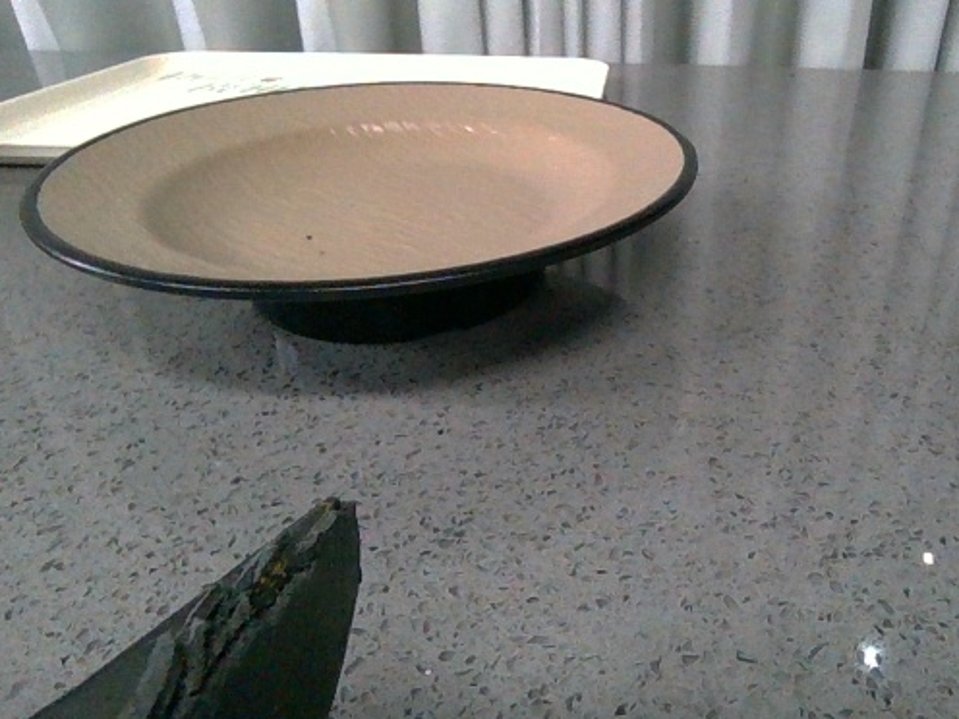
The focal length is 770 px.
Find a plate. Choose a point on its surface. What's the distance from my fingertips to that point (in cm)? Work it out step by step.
Where the fingertips would meet: pixel (652, 524), depth: about 10.0 cm
Plate: pixel (379, 178), depth: about 33.5 cm
Forward = object depth - fingertip depth = 33.5 - 10.0 = 23.5 cm
Right of the fingertips: about -10.0 cm
Down from the fingertips: about -9.8 cm
Total distance = sqrt(forward^2 + right^2 + down^2) = sqrt(23.5^2 + (-10.0)^2 + (-9.8)^2) = 27.4 cm
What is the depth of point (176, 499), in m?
0.19
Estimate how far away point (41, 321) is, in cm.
26.8
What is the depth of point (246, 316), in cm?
27.2
